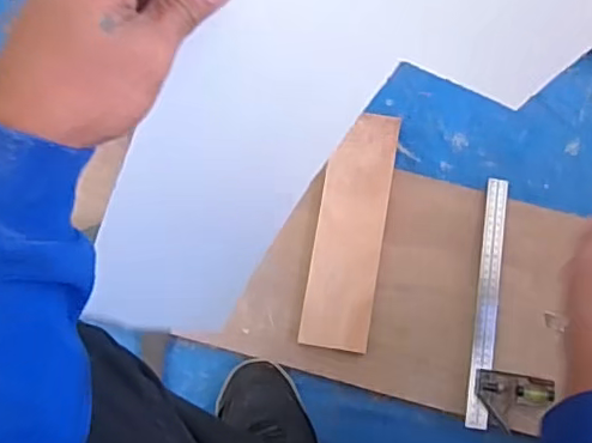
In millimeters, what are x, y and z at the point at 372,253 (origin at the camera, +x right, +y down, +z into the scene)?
(97, 40, 821)

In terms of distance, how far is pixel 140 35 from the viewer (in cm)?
30.7

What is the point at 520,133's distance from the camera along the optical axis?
856 millimetres

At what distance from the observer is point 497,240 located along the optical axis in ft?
2.617

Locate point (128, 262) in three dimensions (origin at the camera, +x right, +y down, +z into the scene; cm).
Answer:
(-12.0, 3.1, 49.9)

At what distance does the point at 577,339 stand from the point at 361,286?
1.064 feet

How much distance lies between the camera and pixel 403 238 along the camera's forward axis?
2.685ft

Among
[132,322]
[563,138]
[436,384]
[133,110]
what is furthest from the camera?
[563,138]

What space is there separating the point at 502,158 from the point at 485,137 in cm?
3.7

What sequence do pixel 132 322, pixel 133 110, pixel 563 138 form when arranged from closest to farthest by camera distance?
pixel 133 110 → pixel 132 322 → pixel 563 138

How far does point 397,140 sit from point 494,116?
0.439 feet

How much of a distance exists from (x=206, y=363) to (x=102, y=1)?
1.975ft

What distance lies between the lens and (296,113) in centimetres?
42.0

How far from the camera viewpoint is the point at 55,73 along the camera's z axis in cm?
30.1

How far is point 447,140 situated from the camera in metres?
0.867

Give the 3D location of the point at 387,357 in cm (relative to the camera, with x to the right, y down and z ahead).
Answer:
(11.2, 16.4, 79.2)

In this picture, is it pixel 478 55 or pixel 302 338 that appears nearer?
pixel 478 55

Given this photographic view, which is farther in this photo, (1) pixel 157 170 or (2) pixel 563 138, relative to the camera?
(2) pixel 563 138

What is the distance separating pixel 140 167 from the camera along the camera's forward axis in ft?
1.443

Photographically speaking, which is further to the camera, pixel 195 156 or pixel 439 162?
pixel 439 162

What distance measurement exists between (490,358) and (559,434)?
28.1cm

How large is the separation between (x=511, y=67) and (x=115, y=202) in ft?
0.887

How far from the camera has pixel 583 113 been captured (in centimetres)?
85.5
